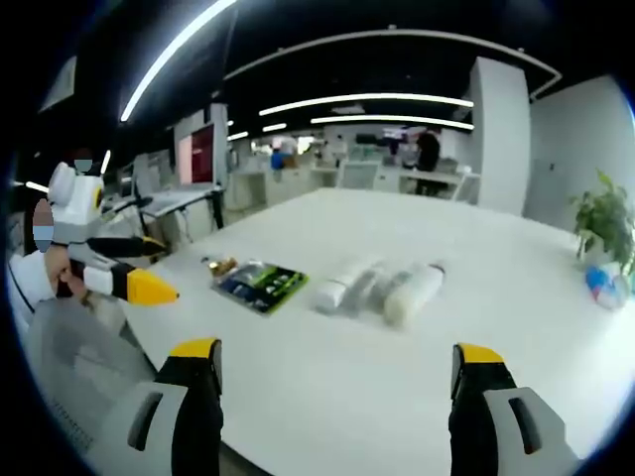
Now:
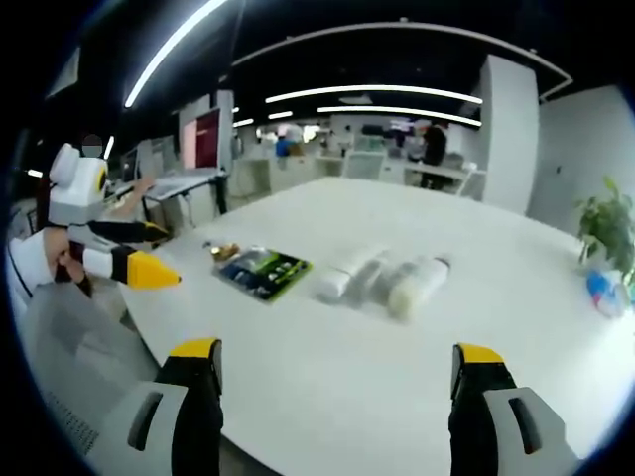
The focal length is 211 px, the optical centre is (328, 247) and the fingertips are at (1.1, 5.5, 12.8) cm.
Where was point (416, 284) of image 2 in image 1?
[411, 292]
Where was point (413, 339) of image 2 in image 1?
[409, 346]
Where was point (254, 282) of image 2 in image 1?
[252, 295]
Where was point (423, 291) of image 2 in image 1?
[418, 299]
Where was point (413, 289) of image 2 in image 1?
[408, 297]
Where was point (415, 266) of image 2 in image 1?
[410, 274]
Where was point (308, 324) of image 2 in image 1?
[306, 335]
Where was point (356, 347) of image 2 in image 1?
[354, 356]
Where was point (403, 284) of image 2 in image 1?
[397, 292]
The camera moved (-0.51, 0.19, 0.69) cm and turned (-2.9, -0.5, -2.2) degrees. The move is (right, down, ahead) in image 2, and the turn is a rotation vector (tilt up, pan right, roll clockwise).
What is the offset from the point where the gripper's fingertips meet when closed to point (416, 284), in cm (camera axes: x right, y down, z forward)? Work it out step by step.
Same point in image 1: (411, 292)
Lens distortion: small
Without the rotation = (411, 292) rotated by (2.9, 0.5, 2.2) degrees = (411, 284)
Parallax in x = 411 - 416 = -5 px, too small to triangulate
Depth ≈ 26.6 cm
Right of the camera ≈ 11.8 cm
Down from the camera ≈ 5.0 cm
From the fingertips = (right, down, depth) - fingertips = (11.8, 5.0, 26.6) - (1.1, 5.5, 12.8) = (10.7, -0.5, 13.8) cm
Between the fingers? no
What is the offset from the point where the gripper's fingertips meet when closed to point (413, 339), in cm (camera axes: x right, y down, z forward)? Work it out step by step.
Same point in image 1: (409, 346)
Lens distortion: too large to triangulate
Depth ≈ 22.9 cm
Right of the camera ≈ 10.5 cm
Down from the camera ≈ 11.5 cm
From the fingertips = (right, down, depth) - fingertips = (10.5, 11.5, 22.9) - (1.1, 5.5, 12.8) = (9.4, 6.0, 10.1) cm
Between the fingers? no
